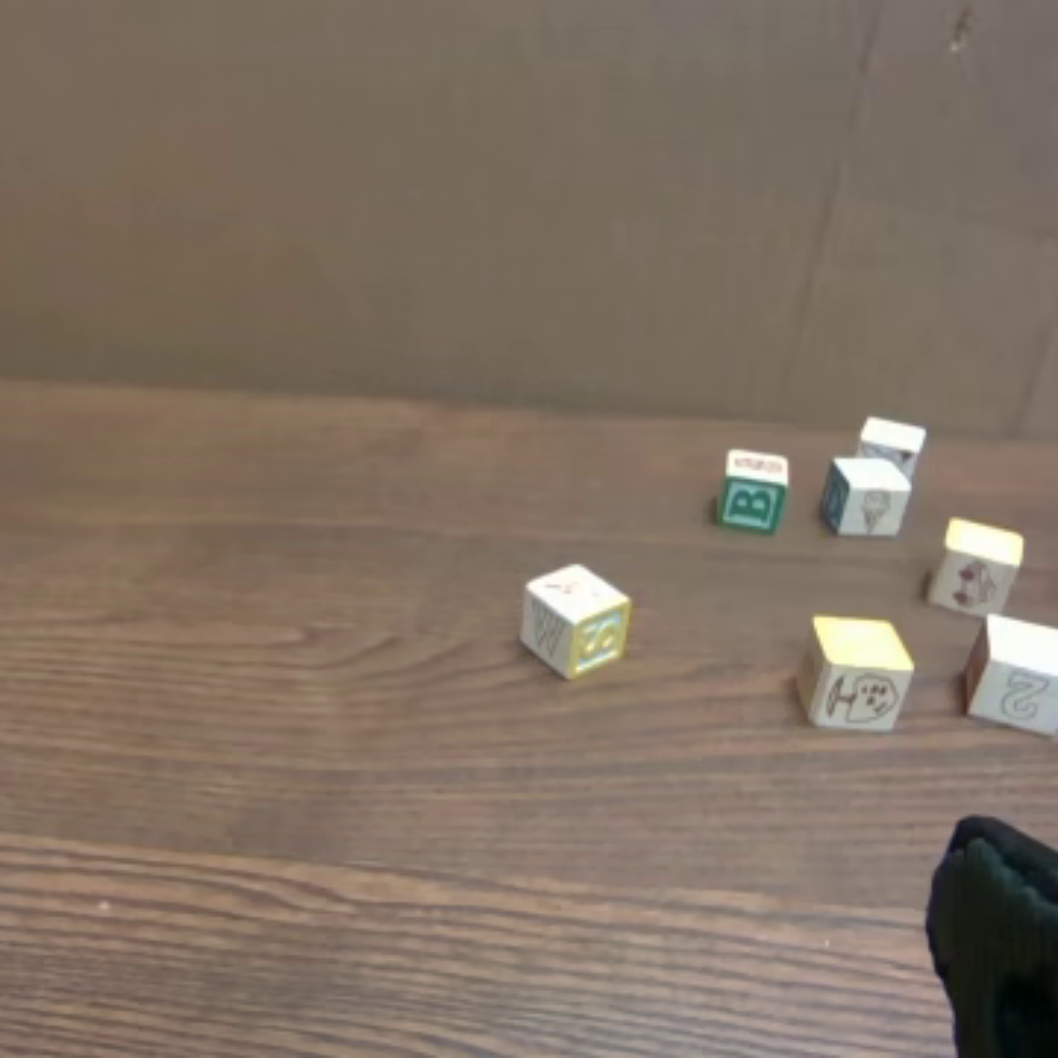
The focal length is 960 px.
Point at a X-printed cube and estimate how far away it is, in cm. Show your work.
Location: (756, 471)
Endpoints: (749, 528), (759, 455)
Apparent size = √((759 - 749)² + (528 - 455)²) = 74 px
Actual size ≈ 3.7 cm
Distance = focal length × actual size / apparent size = 960 × 3.7 / 74 = 48.0 cm
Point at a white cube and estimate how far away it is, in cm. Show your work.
Location: (1024, 659)
Endpoints: (1011, 723), (1036, 623)
Apparent size = √((1036 - 1011)² + (723 - 623)²) = 103 px
Actual size ≈ 4.0 cm
Distance = focal length × actual size / apparent size = 960 × 4.0 / 103 = 37.3 cm
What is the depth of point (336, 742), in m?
0.349
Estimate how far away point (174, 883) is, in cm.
29.3
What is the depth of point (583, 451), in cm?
56.6
